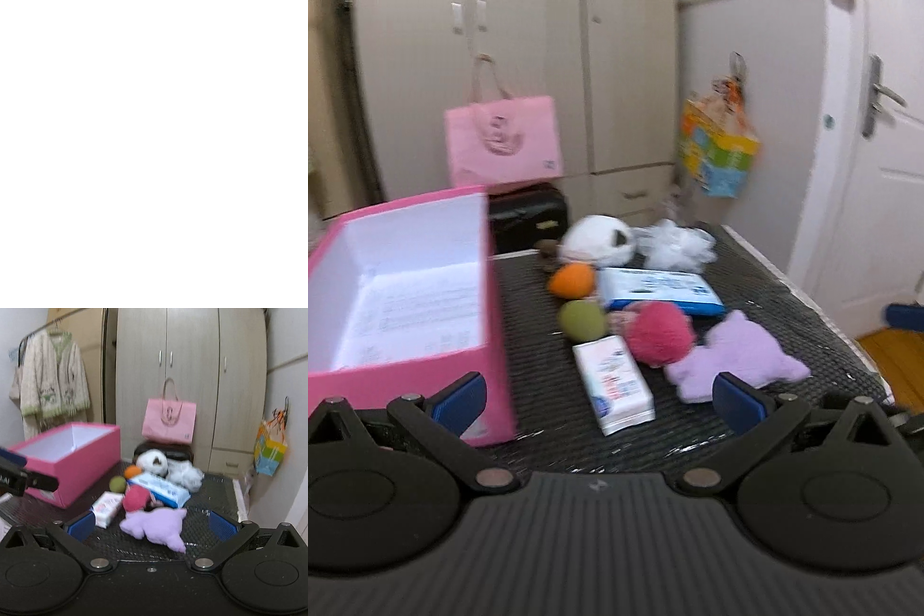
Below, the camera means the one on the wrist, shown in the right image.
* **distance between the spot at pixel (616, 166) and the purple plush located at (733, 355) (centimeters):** 105.6
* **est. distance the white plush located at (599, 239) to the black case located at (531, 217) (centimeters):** 60.4
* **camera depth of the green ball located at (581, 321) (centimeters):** 32.1
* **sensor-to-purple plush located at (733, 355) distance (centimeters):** 28.3
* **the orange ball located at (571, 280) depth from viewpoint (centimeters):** 37.6
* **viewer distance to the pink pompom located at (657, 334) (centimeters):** 29.9
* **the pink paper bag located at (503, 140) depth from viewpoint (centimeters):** 86.6
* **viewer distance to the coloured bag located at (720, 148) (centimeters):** 82.7
